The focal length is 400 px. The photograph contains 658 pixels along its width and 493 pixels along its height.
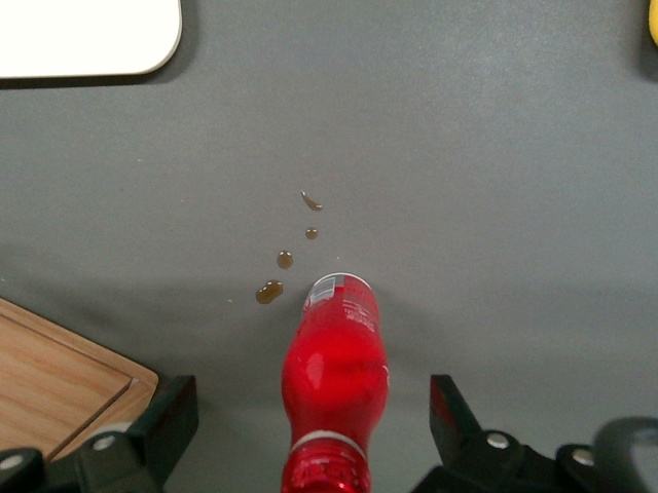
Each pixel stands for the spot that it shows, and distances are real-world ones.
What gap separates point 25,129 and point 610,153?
1.339ft

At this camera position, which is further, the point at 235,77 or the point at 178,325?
the point at 178,325

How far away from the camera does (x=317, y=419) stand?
14.4 cm

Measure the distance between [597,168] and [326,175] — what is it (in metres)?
0.189

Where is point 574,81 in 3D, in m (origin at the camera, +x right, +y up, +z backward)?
(0.161, 0.111, -0.263)

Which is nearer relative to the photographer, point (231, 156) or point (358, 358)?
point (358, 358)

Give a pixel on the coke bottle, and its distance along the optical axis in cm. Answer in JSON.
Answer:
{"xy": [334, 385], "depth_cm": 16.0}

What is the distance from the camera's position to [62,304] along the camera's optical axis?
0.300 m

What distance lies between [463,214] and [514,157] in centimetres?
5.2

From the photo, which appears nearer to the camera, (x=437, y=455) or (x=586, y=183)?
(x=586, y=183)

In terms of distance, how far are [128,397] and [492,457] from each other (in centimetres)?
26.0

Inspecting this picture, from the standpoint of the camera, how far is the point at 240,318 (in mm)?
299

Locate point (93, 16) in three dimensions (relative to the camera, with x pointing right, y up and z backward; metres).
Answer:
(-0.158, 0.151, -0.257)

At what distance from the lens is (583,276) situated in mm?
288

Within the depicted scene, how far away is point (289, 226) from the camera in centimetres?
28.5

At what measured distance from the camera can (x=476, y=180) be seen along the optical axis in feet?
0.907

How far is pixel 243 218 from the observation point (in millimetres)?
284

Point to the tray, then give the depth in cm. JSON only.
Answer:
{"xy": [88, 36], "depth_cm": 25.9}

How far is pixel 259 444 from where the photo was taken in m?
0.319
